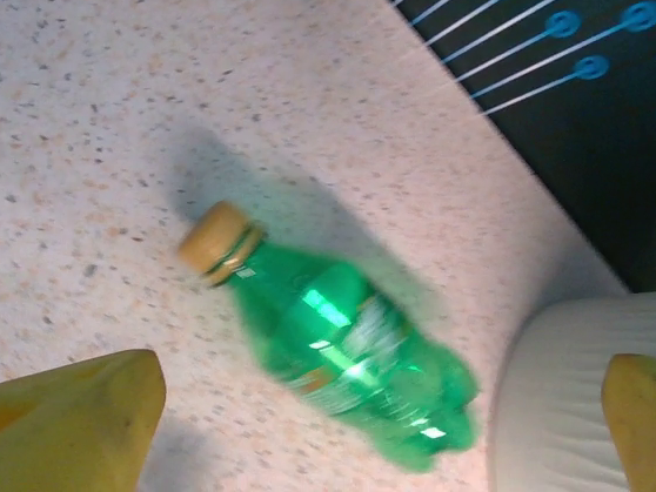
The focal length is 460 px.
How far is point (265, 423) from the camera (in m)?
0.214
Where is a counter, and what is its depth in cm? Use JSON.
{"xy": [139, 71], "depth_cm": 20.5}
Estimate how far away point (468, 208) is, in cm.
33.0
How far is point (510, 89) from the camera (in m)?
0.339
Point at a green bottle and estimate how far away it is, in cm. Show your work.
Pixel: (352, 358)
Edge pixels: (291, 387), (373, 285)
Size in the image = sqrt((373 - 291)^2 + (387 - 285)^2) = 131 px
Physical size ≈ 5.3 cm
Distance from the camera = focal length * physical size / size in the image = 460 * 5.3 / 131 = 18.6 cm
